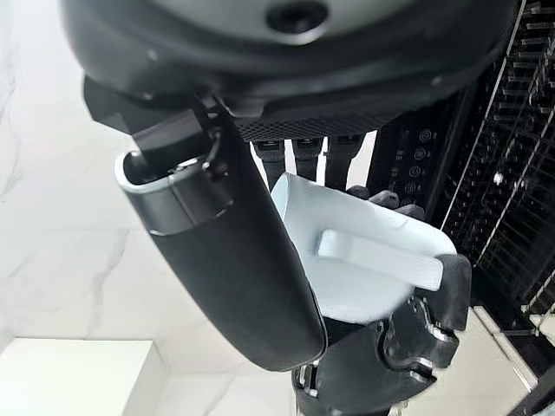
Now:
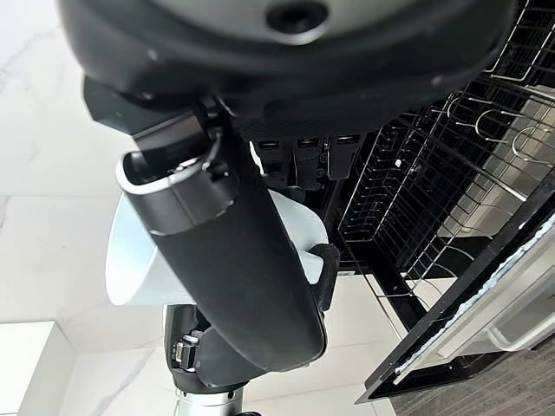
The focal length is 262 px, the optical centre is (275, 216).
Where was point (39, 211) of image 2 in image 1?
[148, 240]
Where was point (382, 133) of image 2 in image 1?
[480, 141]
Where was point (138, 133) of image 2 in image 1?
on the gripper
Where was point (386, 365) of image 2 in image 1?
[519, 414]
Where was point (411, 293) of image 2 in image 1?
[537, 331]
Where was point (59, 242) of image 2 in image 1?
[161, 267]
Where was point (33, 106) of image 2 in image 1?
hidden
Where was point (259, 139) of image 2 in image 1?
on the gripper
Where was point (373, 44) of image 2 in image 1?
on the gripper
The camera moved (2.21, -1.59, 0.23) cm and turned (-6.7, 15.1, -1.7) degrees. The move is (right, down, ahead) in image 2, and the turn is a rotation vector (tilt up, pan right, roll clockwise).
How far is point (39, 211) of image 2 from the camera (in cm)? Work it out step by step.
Same point in image 1: (148, 240)
Lens distortion: small
With the camera's turn undone = (148, 240) rotated by (6.7, -15.1, 1.7) degrees = (48, 205)
Shift in x = 48 - 39 = 9 px, too small to triangulate
Depth by eye ~ 73.5 cm
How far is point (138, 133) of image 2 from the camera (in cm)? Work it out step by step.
Same point in image 1: it moves with the camera, so can't triangulate
Depth by eye ~ 5.5 cm
